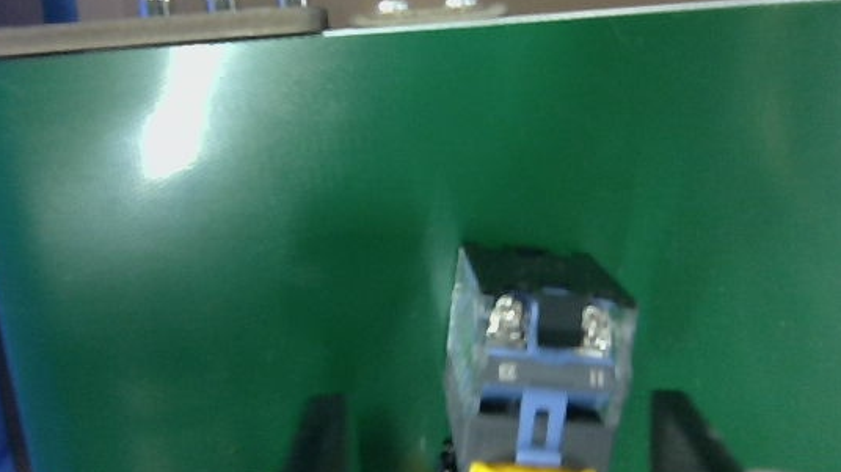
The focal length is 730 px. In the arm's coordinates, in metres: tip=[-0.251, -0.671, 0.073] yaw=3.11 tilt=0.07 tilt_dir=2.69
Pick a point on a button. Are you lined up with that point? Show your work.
Button: at (540, 369)
Spot straight below the gripper: (493, 428)
Error right in the picture ~ 0.006 m
Error up in the picture ~ 0.022 m
Picture right, in the arm's axes = (cos(yaw), sin(yaw)) = (cos(3.11), sin(3.11)) = (-1.000, 0.032)
Picture up, in the arm's axes = (-sin(yaw), cos(yaw)) = (-0.032, -1.000)
Move = error right * picture right + error up * picture up = 0.006 * (-1.000, 0.032) + 0.022 * (-0.032, -1.000) = (-0.007, -0.022) m
New position = tip + move = (-0.251, -0.671) + (-0.007, -0.022) = (-0.258, -0.693) m
Distance to move = sqrt((-0.007)**2 + (-0.022)**2) = 0.023 m
Lined up (within 0.02 m)? 0.023 >= 0.02, so no
